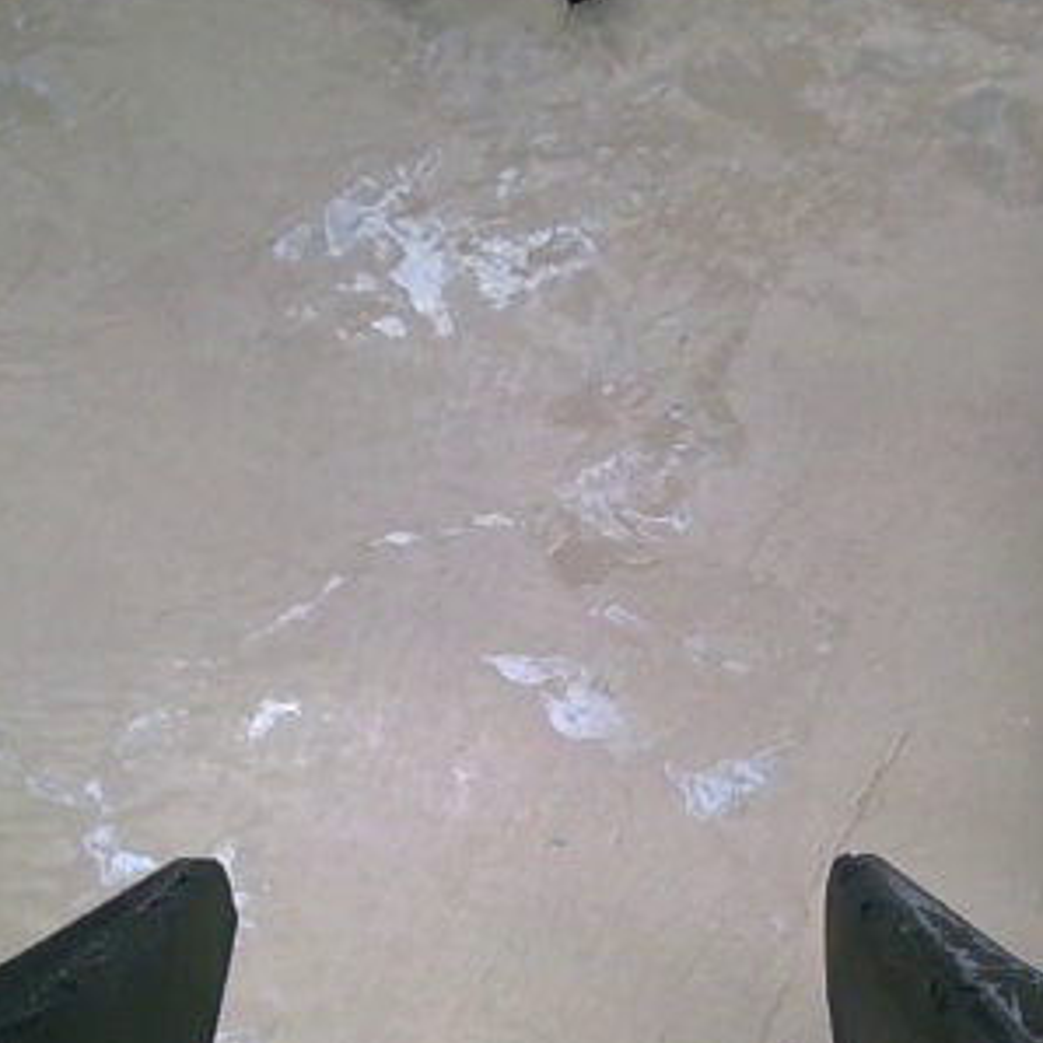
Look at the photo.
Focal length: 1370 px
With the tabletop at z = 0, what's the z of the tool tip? 16.8 cm
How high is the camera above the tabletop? 31.8 cm
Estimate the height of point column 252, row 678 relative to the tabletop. 0.0 cm
